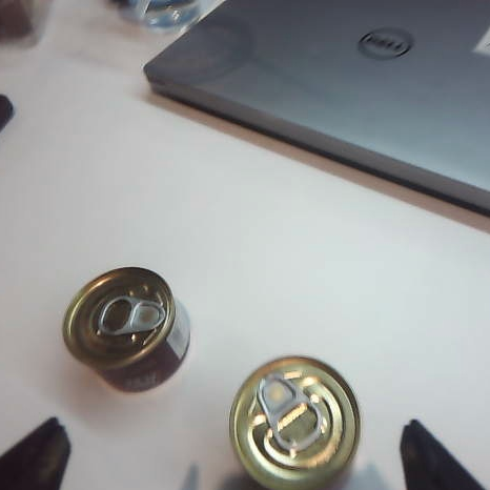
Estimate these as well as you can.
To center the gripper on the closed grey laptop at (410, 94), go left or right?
Right.
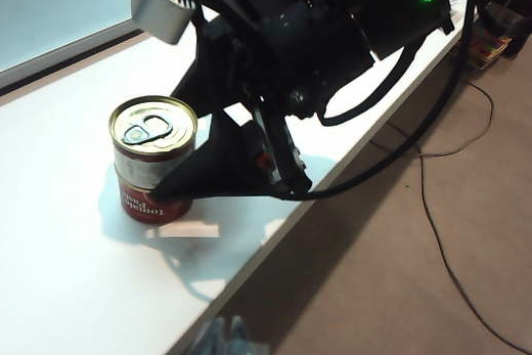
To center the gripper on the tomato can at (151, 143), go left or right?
Left.
